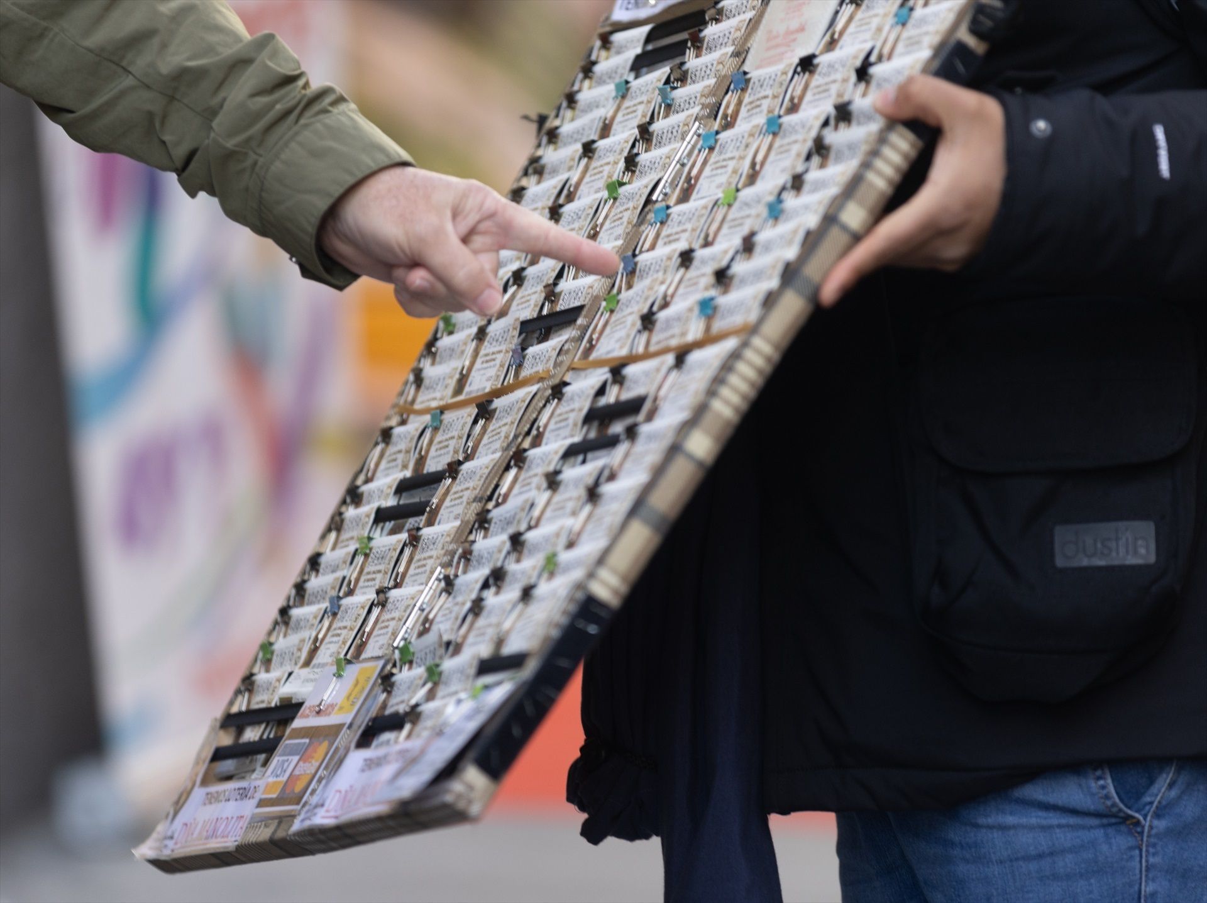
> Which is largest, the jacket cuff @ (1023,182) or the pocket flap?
The pocket flap
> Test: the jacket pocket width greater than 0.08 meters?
Yep
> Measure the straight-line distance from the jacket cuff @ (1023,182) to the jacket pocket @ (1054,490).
~0.22 meters
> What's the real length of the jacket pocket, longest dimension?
~0.26 meters
